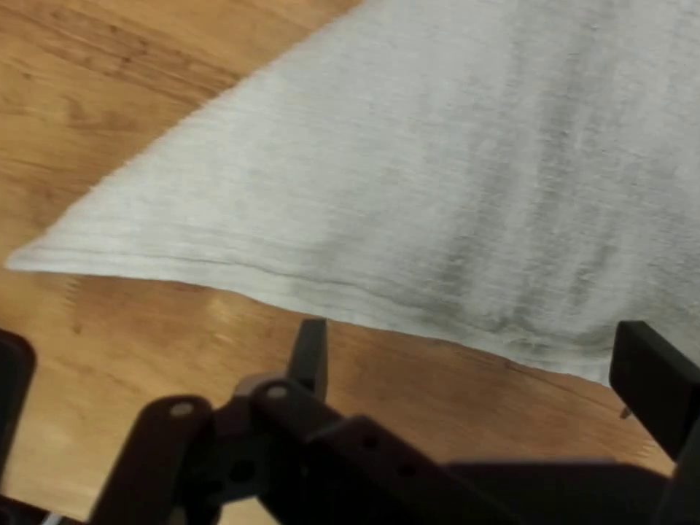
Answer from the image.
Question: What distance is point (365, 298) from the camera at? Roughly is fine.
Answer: ~23 cm

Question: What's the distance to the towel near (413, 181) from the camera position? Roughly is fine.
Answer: ~22 cm

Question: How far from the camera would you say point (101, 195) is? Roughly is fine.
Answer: ~20 cm

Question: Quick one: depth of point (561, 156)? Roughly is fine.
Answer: ~21 cm

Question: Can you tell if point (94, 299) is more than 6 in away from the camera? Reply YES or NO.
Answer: YES

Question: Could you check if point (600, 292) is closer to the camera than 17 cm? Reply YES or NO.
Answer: NO

